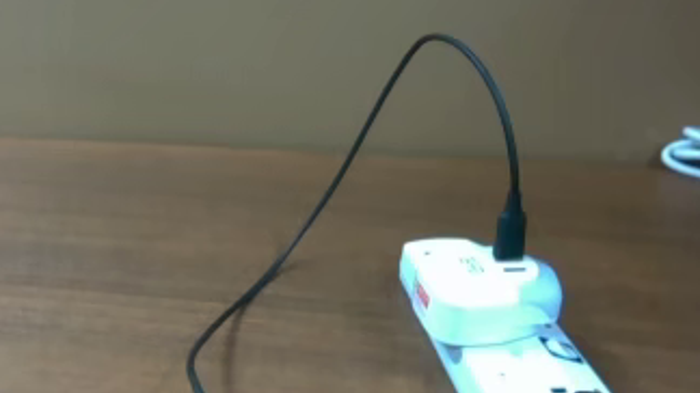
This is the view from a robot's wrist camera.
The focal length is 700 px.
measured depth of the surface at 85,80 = 60.4 cm
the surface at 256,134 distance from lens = 64.1 cm
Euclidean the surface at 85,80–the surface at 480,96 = 35.2 cm
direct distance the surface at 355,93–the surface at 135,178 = 20.7 cm
